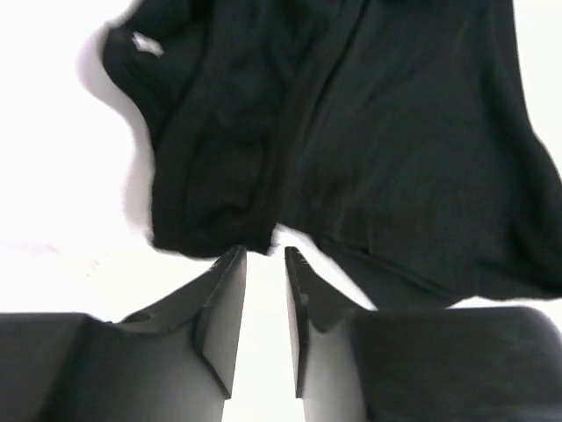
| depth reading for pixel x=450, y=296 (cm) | 29.7 |
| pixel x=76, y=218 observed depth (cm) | 15.7 |
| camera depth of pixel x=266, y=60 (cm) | 18.8 |
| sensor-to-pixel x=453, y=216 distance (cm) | 28.8 |
